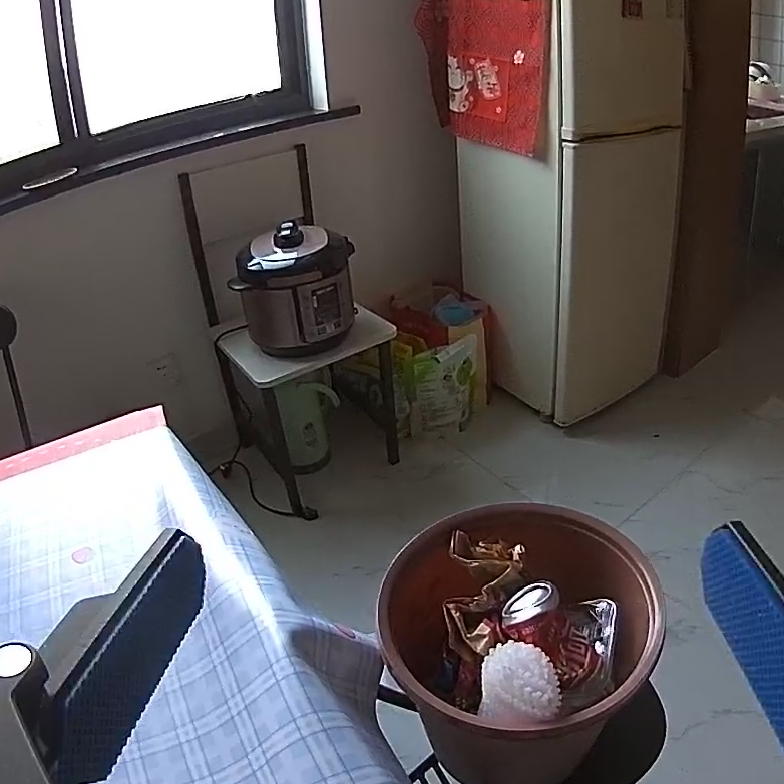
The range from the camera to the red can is 51.3 cm.
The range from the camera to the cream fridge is 142.1 cm.
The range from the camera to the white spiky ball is 42.8 cm.
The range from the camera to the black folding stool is 59.1 cm.
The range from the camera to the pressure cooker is 133.7 cm.
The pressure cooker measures 28.0 cm across.
